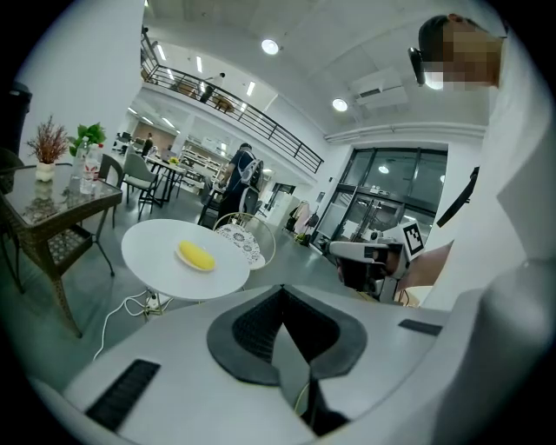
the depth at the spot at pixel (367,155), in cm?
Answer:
422.5 centimetres
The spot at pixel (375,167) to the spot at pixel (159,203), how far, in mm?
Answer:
6204 millimetres
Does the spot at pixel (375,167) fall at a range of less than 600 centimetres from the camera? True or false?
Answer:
True
